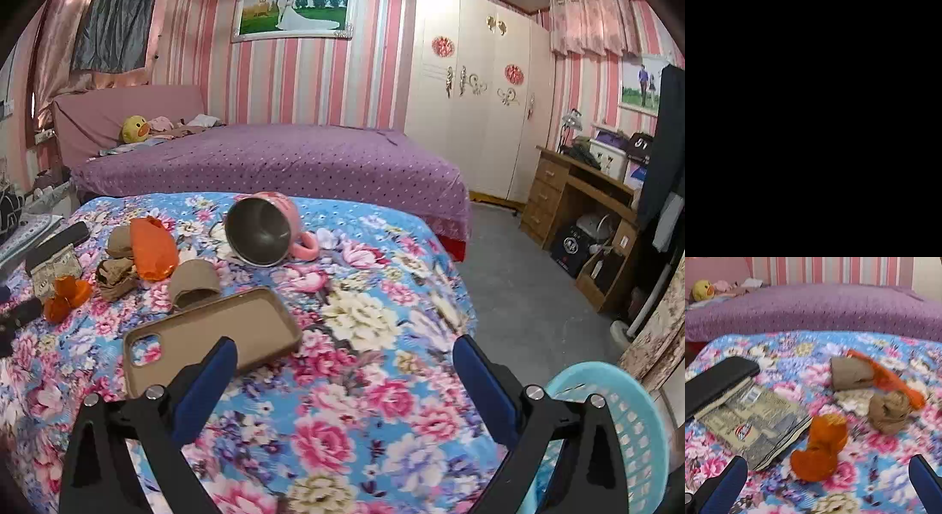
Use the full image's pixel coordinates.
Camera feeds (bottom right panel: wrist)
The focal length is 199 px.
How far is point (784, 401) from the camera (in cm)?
23.6
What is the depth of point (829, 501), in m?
0.147
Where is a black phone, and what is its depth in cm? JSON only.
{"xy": [713, 388], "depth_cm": 25.1}
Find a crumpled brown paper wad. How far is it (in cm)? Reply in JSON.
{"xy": [889, 408], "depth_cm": 19.3}
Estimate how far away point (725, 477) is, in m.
0.082
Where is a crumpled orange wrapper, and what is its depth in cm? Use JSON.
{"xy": [822, 452], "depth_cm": 16.2}
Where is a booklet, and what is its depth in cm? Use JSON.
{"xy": [756, 422], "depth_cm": 20.3}
